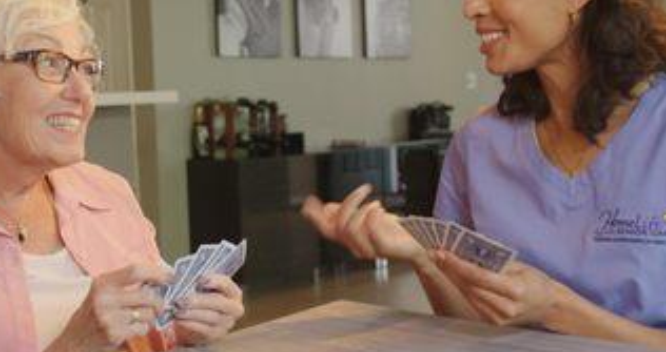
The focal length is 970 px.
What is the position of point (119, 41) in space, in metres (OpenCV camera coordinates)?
(-1.39, -0.88, 6.26)

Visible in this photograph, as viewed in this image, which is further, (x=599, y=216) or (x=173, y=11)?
(x=173, y=11)

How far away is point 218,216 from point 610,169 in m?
4.53

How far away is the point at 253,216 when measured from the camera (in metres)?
5.96

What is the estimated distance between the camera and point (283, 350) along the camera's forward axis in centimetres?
142

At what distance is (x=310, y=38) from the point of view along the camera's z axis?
7.09 metres

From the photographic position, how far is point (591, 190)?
5.49ft

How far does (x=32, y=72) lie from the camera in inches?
66.1

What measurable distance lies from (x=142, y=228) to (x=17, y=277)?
1.17 feet

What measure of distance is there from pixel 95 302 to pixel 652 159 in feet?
3.04

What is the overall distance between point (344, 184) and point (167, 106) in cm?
136

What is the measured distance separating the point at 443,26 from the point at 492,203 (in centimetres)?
699

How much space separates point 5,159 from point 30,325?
0.31 metres

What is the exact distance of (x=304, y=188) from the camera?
634 cm

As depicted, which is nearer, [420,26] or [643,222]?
[643,222]

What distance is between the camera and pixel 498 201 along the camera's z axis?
5.85 ft

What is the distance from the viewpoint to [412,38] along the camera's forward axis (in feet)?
26.8

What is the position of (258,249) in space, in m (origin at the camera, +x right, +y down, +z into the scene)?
(-0.46, 0.45, 5.97)

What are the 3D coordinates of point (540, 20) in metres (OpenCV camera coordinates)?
(0.36, -0.27, 1.70)

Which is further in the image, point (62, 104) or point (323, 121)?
point (323, 121)

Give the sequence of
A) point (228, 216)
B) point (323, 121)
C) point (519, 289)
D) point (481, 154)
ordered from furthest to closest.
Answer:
point (323, 121)
point (228, 216)
point (481, 154)
point (519, 289)

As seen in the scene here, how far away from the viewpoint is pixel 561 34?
173 cm

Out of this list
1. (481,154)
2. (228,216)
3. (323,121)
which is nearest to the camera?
(481,154)
